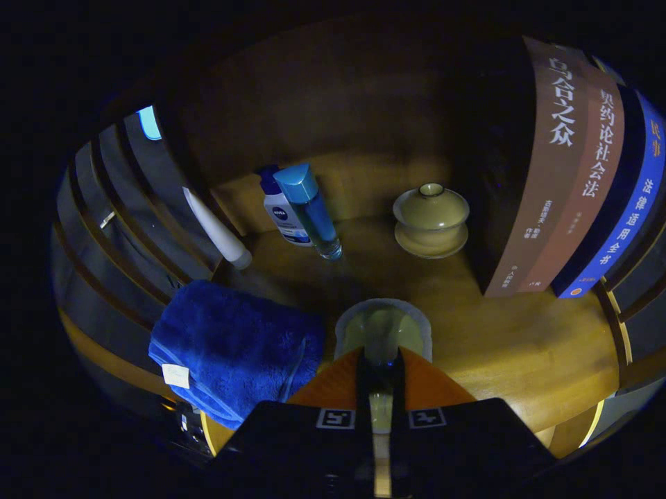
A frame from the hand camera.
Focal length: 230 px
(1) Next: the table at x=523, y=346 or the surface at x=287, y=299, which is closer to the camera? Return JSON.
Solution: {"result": "table at x=523, y=346"}
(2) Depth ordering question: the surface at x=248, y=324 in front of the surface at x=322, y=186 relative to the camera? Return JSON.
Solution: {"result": true}
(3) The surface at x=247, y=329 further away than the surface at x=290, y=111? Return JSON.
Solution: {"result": false}
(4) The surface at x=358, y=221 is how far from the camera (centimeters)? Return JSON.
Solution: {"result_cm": 33.5}
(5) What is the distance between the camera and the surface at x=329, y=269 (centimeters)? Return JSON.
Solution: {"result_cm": 28.5}
